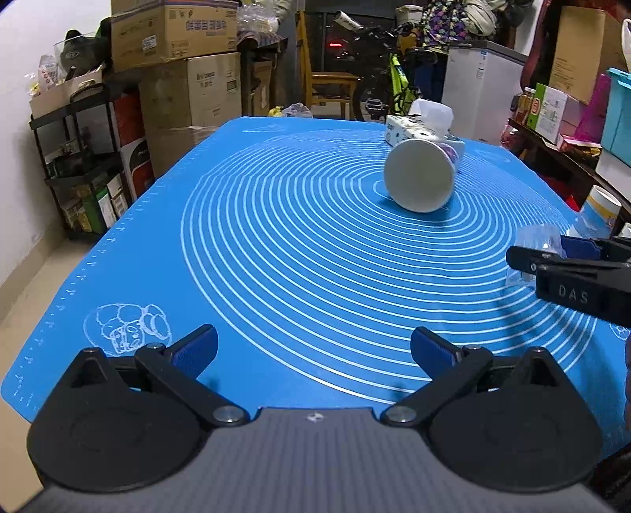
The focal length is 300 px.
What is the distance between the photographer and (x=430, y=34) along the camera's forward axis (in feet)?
4.877

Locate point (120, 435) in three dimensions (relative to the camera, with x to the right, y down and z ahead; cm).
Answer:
(-4.1, 3.7, 4.2)

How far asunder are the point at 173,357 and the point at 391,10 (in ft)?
10.705

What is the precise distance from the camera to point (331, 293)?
21.5 centimetres

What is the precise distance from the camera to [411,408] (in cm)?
6.1

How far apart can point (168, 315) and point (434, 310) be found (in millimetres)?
193

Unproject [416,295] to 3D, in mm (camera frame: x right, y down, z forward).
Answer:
(76, 30, 215)

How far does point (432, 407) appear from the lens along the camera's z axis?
60 mm

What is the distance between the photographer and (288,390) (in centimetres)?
15.5

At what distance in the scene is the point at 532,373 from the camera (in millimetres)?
72

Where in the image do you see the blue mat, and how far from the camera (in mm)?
(276, 244), 256 mm

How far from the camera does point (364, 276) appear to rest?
230mm

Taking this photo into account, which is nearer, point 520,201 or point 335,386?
point 335,386

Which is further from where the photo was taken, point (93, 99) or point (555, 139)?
point (555, 139)

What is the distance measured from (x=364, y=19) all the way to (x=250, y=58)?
1.952 metres

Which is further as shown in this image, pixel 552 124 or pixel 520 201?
pixel 552 124

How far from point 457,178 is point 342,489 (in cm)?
44.5

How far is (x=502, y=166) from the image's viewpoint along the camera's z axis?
0.476 m
